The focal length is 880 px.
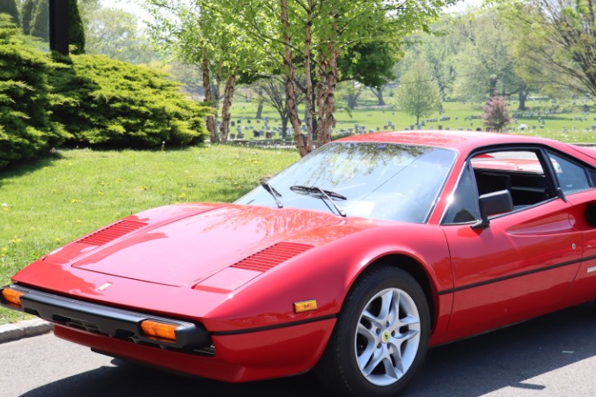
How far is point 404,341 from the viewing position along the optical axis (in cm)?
459

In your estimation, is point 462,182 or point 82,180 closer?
point 462,182

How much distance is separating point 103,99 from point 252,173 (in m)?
3.47

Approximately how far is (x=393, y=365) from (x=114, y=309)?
1.44 meters

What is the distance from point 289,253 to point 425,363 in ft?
4.72

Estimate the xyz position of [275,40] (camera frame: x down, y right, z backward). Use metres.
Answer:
(-2.62, -0.36, -14.60)

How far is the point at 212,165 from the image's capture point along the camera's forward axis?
595 inches

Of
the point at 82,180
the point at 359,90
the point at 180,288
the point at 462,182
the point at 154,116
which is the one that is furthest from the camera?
the point at 359,90

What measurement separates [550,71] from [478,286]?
155 ft

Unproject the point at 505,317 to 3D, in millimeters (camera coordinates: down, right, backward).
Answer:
(702, 1226, -5144)

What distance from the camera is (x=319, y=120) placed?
1629 centimetres

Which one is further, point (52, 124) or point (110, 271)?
point (52, 124)

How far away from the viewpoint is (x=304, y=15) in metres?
14.4

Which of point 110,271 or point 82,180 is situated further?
point 82,180

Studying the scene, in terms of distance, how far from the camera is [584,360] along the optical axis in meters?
5.18

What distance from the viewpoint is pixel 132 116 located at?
16553 mm

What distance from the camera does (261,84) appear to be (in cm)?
5812

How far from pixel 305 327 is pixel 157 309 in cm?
68

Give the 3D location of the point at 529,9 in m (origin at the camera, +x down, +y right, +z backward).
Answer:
(-9.93, 12.14, -45.37)

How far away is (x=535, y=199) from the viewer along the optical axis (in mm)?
5782

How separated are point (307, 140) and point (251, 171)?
3.72 ft

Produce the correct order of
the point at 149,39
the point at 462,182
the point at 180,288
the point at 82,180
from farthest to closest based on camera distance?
the point at 149,39 → the point at 82,180 → the point at 462,182 → the point at 180,288

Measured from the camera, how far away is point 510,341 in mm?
5683
